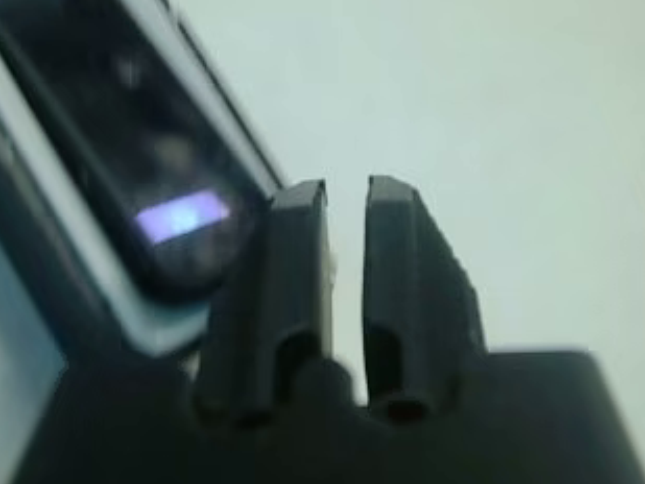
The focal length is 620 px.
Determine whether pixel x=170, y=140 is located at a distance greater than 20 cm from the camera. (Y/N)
N

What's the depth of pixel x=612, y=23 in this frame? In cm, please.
34.7

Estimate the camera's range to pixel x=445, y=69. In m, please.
0.227

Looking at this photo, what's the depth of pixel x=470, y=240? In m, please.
0.192

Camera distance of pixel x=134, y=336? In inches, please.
3.9

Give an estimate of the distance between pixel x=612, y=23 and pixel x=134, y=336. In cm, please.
34.6

